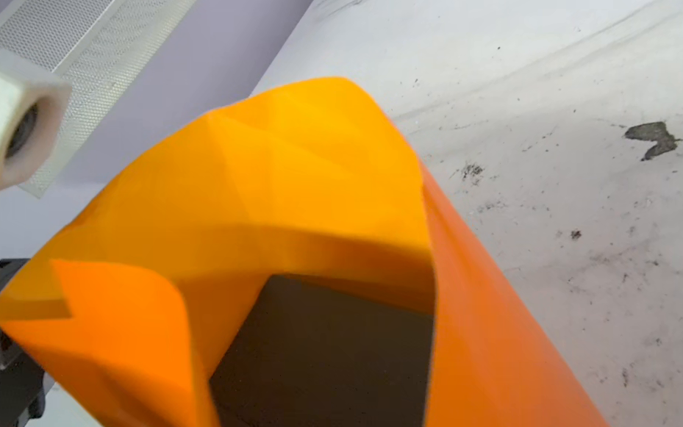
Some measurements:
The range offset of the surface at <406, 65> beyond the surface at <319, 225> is 31.1 cm.
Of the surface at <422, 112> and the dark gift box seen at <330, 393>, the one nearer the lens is the dark gift box seen at <330, 393>.
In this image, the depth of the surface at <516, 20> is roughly 41.4 cm.
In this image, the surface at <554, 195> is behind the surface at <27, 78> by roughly 15.4 cm.
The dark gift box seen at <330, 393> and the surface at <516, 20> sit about 36.2 cm from each other.
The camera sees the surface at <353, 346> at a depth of 17.1 cm.
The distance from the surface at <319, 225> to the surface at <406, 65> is 34.8 cm.
